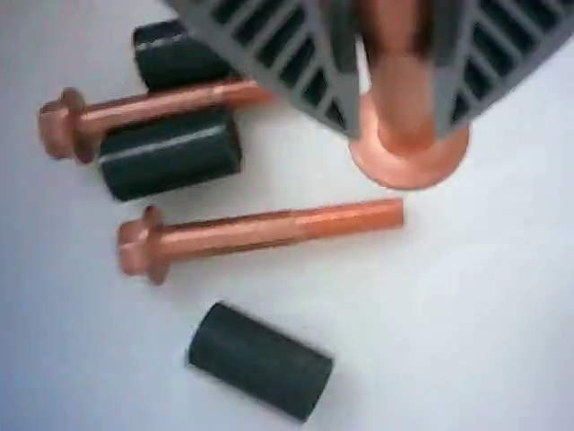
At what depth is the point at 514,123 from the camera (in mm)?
246

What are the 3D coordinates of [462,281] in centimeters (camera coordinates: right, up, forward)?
(11.0, -4.1, 25.4)

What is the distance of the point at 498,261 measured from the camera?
252mm

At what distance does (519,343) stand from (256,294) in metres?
0.169

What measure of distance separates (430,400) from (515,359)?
6.0cm

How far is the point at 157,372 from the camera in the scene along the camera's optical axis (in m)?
0.260

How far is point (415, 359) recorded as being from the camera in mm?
258

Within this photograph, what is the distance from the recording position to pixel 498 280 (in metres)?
0.253

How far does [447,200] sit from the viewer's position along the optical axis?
0.817 feet

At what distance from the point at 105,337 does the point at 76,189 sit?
0.308ft

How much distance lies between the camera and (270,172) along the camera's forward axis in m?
0.247

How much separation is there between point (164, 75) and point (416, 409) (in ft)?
0.835

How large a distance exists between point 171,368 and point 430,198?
7.65 inches

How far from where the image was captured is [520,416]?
0.263 metres

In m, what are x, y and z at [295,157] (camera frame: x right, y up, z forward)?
(0.005, 0.035, 0.247)

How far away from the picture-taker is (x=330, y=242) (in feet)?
0.825

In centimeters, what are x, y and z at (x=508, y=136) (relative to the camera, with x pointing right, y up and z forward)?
(13.4, 4.8, 24.6)

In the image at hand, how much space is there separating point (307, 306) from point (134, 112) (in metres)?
0.152
